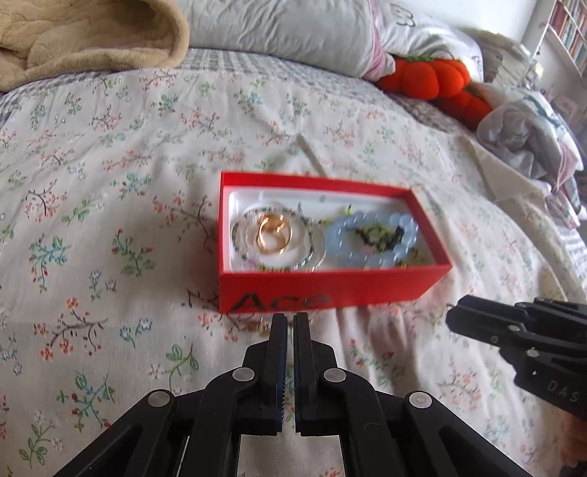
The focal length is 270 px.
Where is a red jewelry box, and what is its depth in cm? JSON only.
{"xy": [245, 292], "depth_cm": 16.5}
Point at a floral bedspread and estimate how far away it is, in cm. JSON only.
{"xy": [110, 164], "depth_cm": 23.9}
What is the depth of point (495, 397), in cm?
17.5
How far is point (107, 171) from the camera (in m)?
0.231
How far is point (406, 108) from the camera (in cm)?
67.1
